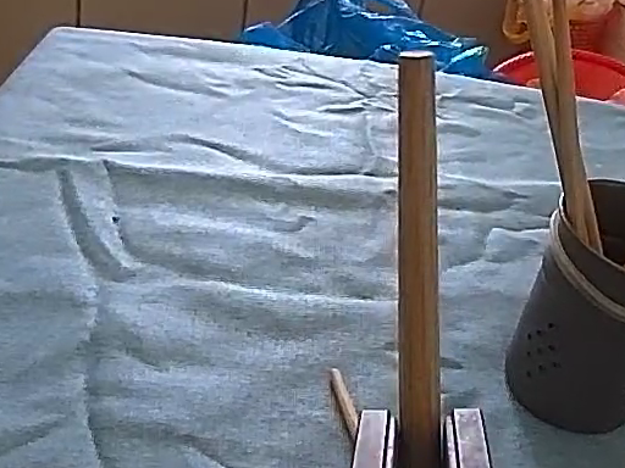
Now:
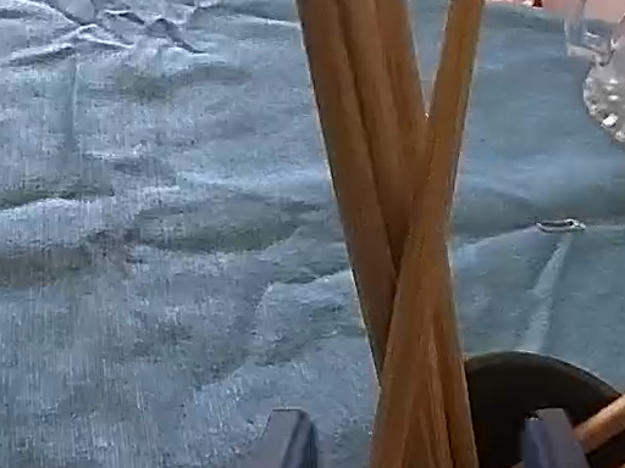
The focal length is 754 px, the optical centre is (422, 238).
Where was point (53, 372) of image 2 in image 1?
[362, 246]
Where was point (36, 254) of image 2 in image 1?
[353, 195]
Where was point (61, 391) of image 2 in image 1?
[368, 255]
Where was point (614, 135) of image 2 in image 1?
out of view
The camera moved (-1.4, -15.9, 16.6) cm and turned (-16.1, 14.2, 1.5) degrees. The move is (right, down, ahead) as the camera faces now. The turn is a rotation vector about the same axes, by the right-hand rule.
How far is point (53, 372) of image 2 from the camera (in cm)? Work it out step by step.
Same point in image 1: (362, 246)
Lens distortion: too large to triangulate
Depth by eye ≈ 23.5 cm
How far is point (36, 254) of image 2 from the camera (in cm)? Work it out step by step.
Same point in image 1: (353, 195)
Lens distortion: too large to triangulate
Depth by eye ≈ 26.0 cm
